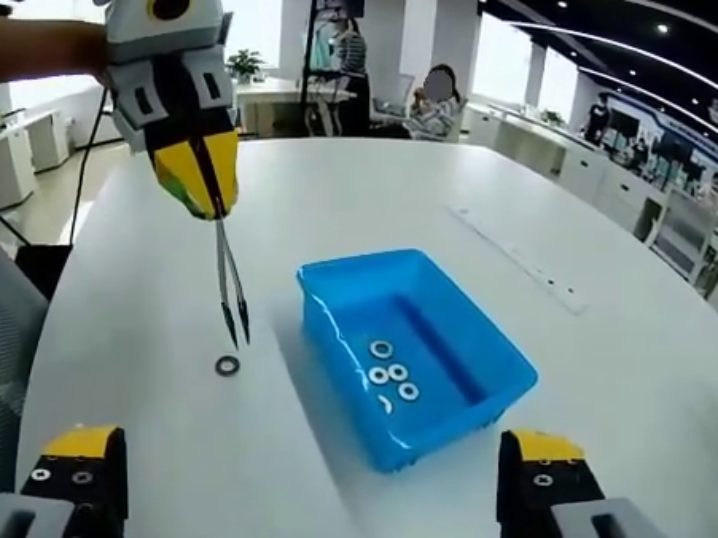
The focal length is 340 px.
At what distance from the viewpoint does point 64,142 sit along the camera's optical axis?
268.5 cm

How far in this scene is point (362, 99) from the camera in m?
2.36

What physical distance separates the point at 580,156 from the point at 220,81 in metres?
2.71

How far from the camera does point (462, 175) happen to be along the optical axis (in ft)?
2.45

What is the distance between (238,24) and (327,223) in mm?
4171

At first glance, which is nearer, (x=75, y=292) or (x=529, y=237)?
(x=75, y=292)

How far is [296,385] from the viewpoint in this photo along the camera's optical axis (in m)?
0.23

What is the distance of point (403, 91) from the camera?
125.34 inches

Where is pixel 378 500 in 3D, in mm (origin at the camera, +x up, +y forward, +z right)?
(-139, 169, 16)

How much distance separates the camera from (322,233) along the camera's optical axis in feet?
1.39

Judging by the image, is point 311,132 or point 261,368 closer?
point 261,368

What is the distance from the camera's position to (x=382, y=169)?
26.88 inches

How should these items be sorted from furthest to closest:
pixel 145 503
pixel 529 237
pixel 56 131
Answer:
1. pixel 56 131
2. pixel 529 237
3. pixel 145 503

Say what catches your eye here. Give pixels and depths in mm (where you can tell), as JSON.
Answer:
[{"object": "blue container", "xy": [433, 435], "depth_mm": 159}, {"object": "tweezers", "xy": [223, 279]}, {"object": "white tabletop", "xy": [284, 534], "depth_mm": 142}]

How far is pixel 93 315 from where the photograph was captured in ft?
0.80

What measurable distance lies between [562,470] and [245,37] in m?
4.50

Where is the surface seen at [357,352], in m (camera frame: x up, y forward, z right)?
(-0.067, 0.265, -0.001)

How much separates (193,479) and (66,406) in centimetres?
12.2
